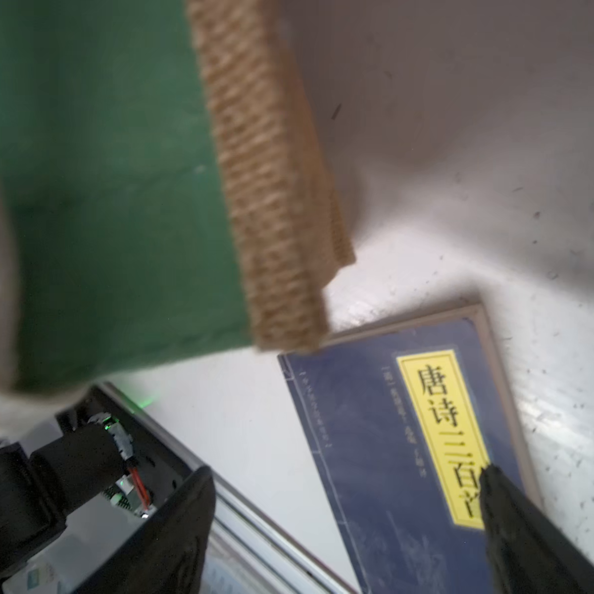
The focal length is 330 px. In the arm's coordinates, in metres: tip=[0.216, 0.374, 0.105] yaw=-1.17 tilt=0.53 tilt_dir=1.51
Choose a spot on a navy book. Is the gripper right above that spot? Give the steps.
Navy book: at (401, 397)
Spot straight below the gripper: (425, 370)
Error right in the picture ≈ -0.012 m
Error up in the picture ≈ -0.019 m
Picture right, in the arm's axes = (cos(yaw), sin(yaw)) = (cos(-1.17), sin(-1.17)) = (0.390, -0.921)
Picture up, in the arm's axes = (-sin(yaw), cos(yaw)) = (0.921, 0.390)
Move = error right × picture right + error up × picture up = -0.012 × (0.390, -0.921) + (-0.019) × (0.921, 0.390) = (-0.022, 0.004) m
Goal = tip + move = (0.216, 0.374) + (-0.022, 0.004) = (0.194, 0.378) m
Distance to move = √((-0.022)² + 0.004²) = 0.022 m
Lined up (within 0.02 m)? 0.022 ≥ 0.02, so no
